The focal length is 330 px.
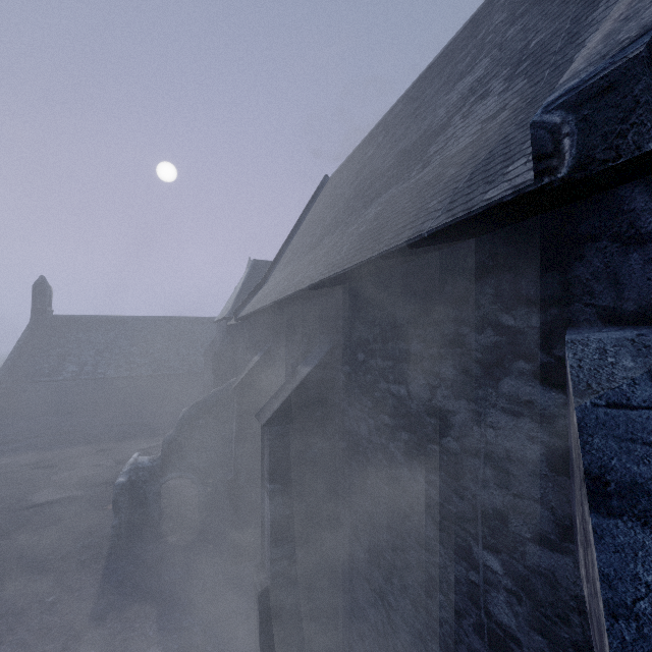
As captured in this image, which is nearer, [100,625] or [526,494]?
[526,494]

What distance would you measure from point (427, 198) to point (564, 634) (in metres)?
3.48

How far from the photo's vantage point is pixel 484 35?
5633 millimetres

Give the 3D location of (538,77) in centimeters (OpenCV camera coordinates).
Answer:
(207, -242, 318)

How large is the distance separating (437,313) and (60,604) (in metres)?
10.8

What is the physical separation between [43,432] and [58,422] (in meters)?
3.12

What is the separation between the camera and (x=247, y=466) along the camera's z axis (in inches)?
355

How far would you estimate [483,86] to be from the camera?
171 inches

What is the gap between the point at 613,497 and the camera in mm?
1171

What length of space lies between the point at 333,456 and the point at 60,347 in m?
36.8

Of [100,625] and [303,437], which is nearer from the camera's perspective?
[303,437]

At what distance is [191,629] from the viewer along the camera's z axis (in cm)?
689

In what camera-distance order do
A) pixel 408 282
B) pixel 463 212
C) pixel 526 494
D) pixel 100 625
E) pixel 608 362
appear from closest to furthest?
pixel 608 362
pixel 463 212
pixel 526 494
pixel 408 282
pixel 100 625

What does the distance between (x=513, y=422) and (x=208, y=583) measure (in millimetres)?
9215

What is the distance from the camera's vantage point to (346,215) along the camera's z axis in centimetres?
726

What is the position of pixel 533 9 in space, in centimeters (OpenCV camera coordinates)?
(273, -416, 429)

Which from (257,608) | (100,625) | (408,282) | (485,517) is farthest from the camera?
(100,625)

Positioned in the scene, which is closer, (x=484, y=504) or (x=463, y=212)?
(x=463, y=212)

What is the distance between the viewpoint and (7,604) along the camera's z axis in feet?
25.0

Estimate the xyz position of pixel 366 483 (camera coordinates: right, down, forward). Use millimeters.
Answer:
(545, 2133, 4418)

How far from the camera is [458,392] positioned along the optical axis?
9.58 feet

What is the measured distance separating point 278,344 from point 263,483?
3.88 meters

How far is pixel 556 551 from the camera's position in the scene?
2.15 meters
